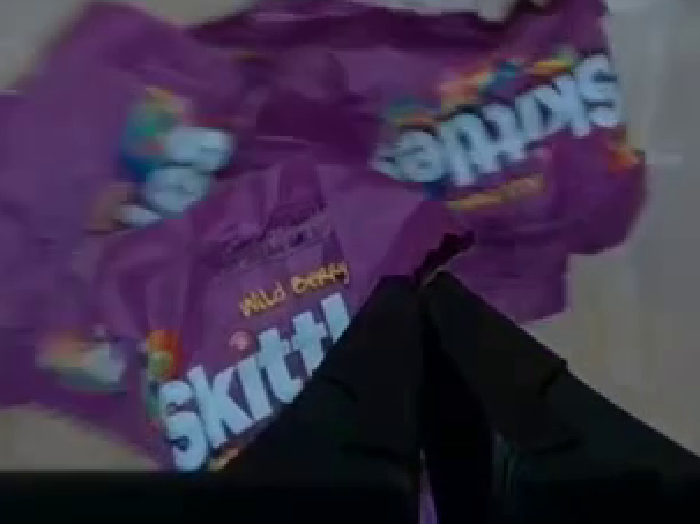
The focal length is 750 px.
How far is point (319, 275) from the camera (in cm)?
14.0
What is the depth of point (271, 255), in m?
0.142
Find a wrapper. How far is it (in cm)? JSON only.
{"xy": [366, 257], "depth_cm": 13.9}
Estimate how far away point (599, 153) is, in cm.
15.4
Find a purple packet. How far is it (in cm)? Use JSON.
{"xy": [250, 345], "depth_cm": 14.1}
